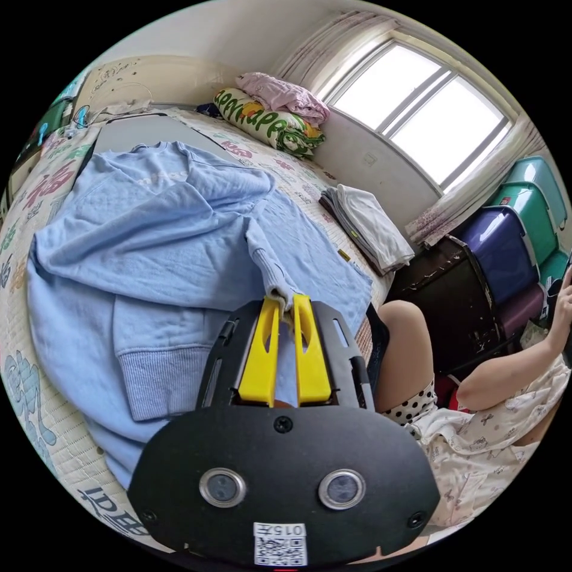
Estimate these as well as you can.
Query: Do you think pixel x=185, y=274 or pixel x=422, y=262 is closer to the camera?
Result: Pixel x=185, y=274
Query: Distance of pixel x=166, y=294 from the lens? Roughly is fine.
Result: 274mm
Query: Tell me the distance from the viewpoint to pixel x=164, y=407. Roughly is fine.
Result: 181mm
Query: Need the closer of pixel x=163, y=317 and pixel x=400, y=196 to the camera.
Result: Pixel x=163, y=317
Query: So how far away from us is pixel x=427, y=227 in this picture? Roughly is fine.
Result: 1460mm
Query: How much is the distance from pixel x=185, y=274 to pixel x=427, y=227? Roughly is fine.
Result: 2260mm
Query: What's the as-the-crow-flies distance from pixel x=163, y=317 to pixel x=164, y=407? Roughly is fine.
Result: 156mm
